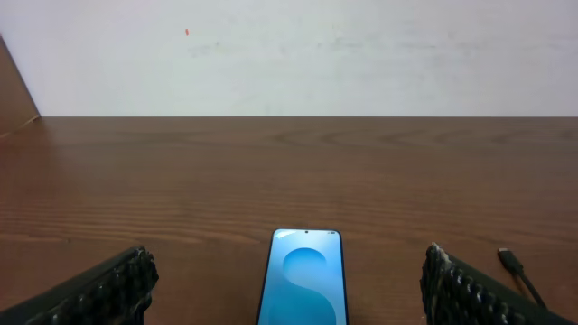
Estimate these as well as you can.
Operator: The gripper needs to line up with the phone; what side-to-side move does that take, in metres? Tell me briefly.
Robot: Roughly 0.012 m to the right for the phone.
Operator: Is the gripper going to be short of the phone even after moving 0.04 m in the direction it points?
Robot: Yep
